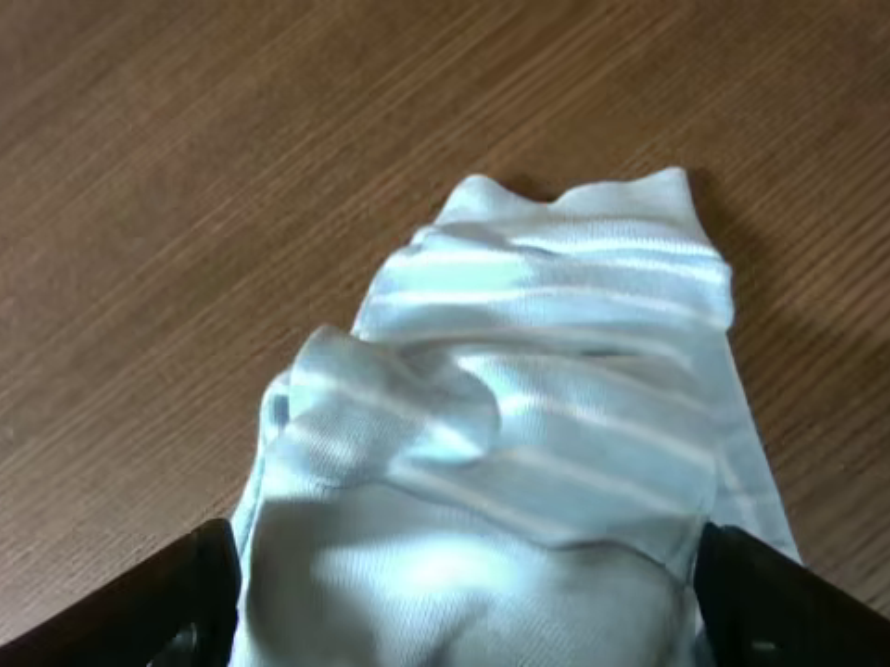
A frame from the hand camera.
Operator: Looking down the gripper's axis, how far ahead of the tips is the pale blue-white striped garment located at x=510, y=443 in mm? Digits only.
Robot: 14
Operator: how much to nudge the hand left or right for the pale blue-white striped garment located at x=510, y=443
Answer in mm. Digits only. Use signs: + is right.
Robot: 5
